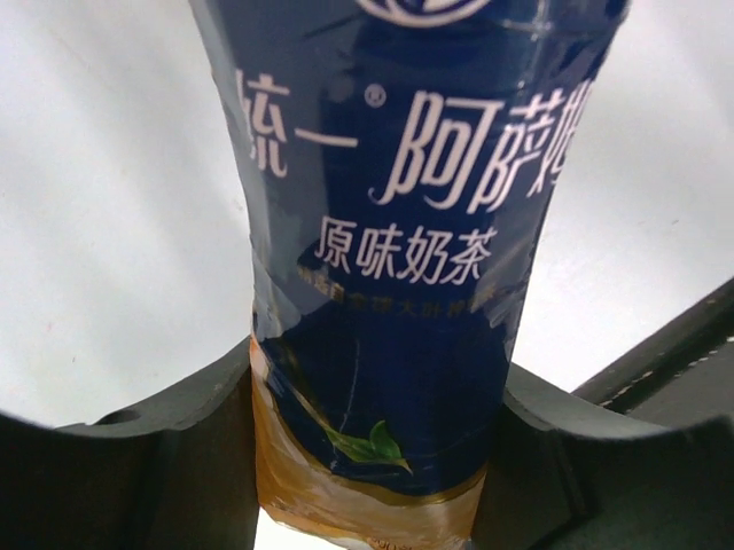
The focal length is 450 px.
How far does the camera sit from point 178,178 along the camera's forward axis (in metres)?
0.296

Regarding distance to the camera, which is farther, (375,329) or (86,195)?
(86,195)

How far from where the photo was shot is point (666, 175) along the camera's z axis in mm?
304

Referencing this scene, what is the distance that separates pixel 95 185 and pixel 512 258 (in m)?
0.310

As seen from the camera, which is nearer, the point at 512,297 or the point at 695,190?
the point at 512,297

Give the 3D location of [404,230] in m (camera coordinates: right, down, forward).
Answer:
(0.004, -0.006, 0.060)

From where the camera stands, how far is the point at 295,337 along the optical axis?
0.074 meters

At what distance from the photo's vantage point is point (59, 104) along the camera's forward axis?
0.293m

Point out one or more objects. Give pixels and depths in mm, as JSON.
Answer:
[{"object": "dark blue label", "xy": [401, 229], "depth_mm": 60}]

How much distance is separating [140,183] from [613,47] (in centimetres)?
33.1

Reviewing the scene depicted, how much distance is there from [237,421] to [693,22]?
0.387m

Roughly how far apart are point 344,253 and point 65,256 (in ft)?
1.003

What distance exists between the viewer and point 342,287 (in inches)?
2.59

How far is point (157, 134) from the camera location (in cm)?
29.5

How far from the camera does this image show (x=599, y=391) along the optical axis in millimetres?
306

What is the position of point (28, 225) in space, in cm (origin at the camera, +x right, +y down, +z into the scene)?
(-22.7, -3.5, 29.4)

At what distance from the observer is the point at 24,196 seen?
294 millimetres
